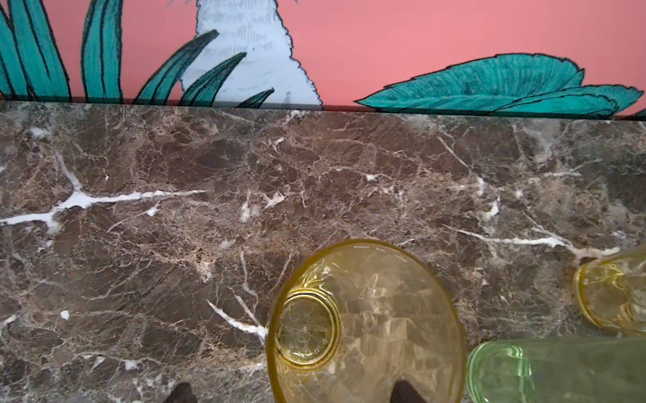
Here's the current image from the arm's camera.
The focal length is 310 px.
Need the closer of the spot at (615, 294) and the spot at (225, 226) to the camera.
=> the spot at (225, 226)
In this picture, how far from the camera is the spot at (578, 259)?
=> about 34.3 centimeters
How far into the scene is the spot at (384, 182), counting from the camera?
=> about 31.3 centimeters
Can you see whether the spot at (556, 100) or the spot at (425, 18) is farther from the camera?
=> the spot at (556, 100)
